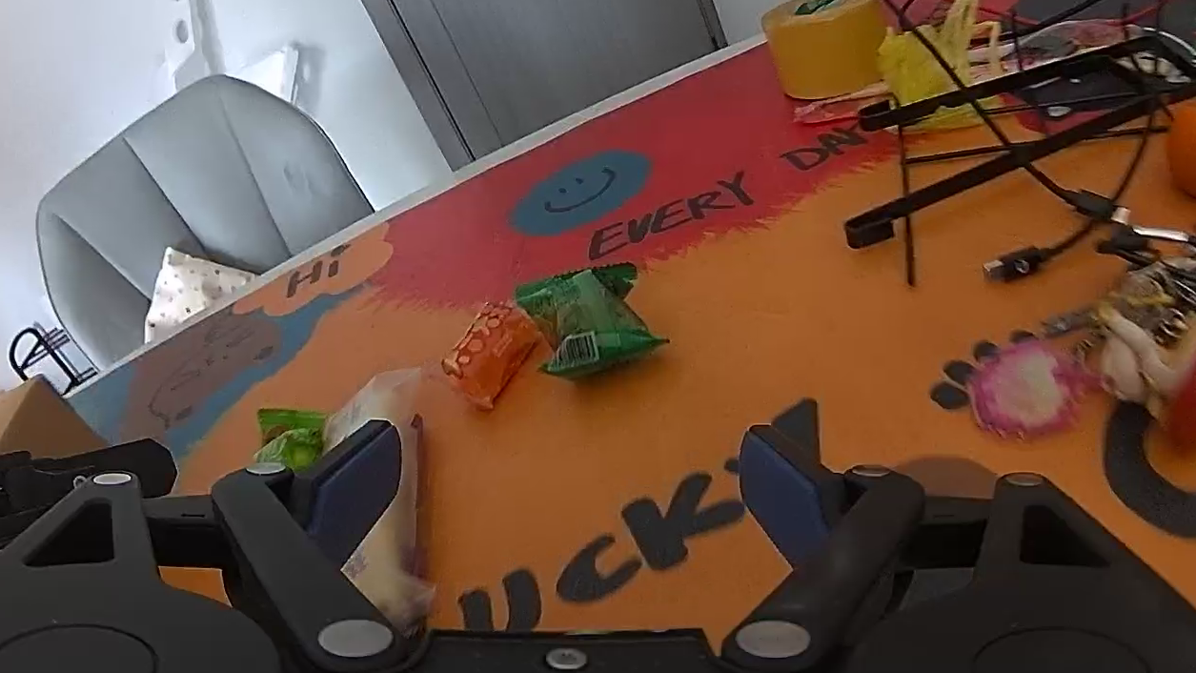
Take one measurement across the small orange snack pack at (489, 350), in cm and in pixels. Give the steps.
True size: about 2.8 cm
Edge pixels: (466, 332), (516, 371)
Size in the image = sqrt((516 - 466)^2 + (371 - 332)^2) = 63 px
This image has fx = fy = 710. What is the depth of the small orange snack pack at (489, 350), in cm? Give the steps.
Distance = focal length * true size / size in the image = 710 * 2.8 / 63 = 31.6 cm
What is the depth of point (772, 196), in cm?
35.4
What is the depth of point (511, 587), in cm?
22.6
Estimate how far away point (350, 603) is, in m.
0.062
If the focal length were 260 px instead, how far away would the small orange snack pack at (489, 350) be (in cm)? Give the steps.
Distance = focal length * true size / size in the image = 260 * 2.8 / 63 = 11.6 cm
